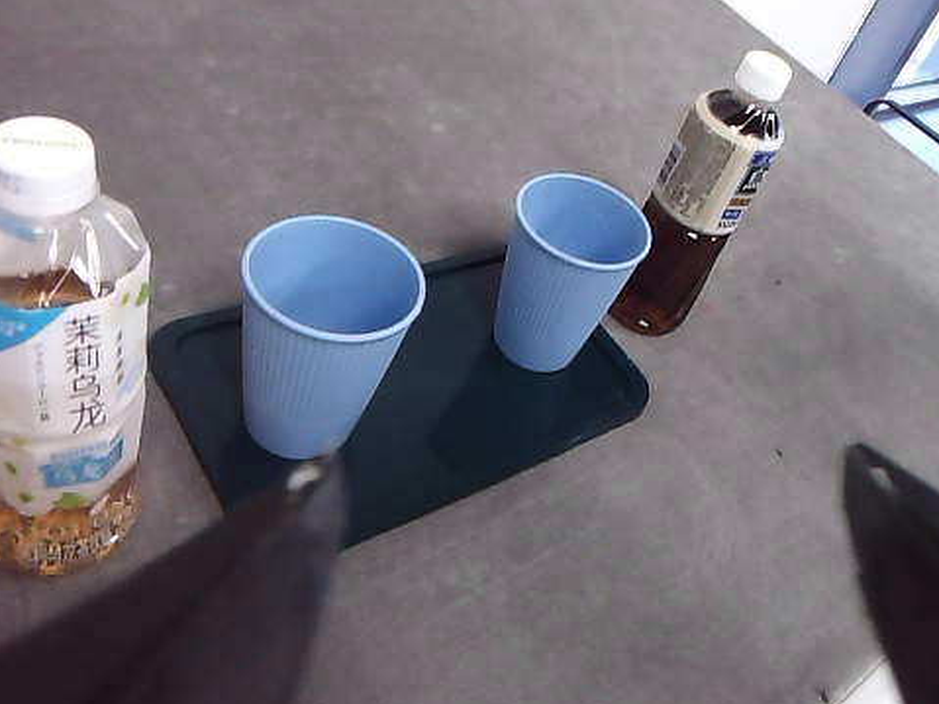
end effector approach distance the pale bottle at column 49, row 350 - 7 in
distance, fingertips to the dark bottle at column 708, row 193 - 17 in
the pale bottle at column 49, row 350 left/right of gripper - left
